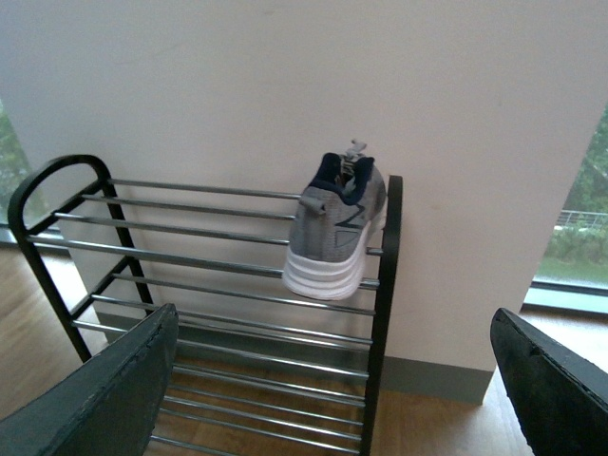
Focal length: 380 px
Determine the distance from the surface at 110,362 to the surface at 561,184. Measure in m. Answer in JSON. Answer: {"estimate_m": 0.617}
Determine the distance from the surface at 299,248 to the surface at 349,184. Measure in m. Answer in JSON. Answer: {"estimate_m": 0.087}
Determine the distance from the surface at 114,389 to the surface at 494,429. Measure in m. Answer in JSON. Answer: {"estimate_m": 0.919}
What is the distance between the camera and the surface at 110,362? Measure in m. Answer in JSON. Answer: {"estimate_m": 0.075}
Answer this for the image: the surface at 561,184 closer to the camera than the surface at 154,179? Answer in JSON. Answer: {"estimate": true}
